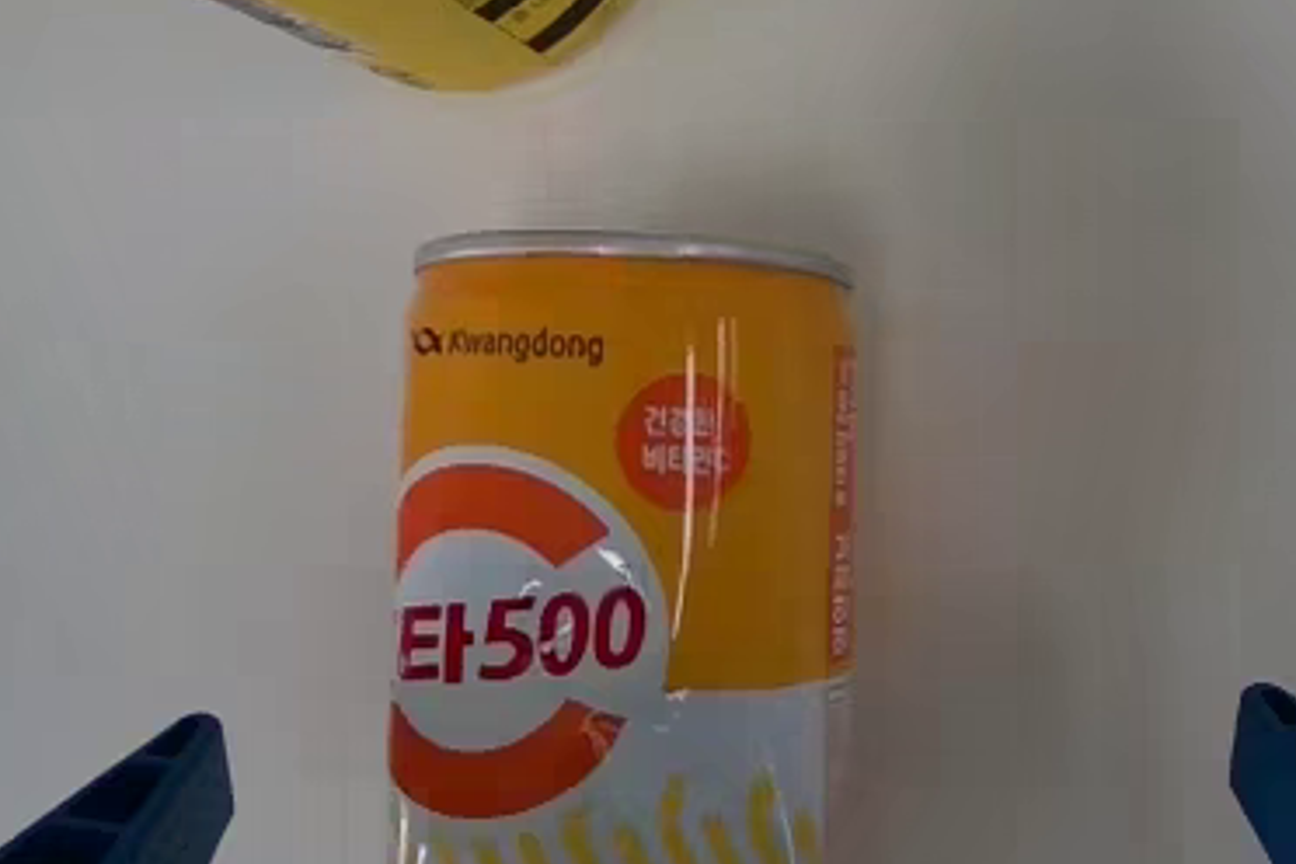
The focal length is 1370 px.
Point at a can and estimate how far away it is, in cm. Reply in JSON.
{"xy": [621, 830], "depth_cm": 13.4}
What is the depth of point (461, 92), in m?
0.203
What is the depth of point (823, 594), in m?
0.147
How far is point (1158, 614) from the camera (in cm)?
16.4
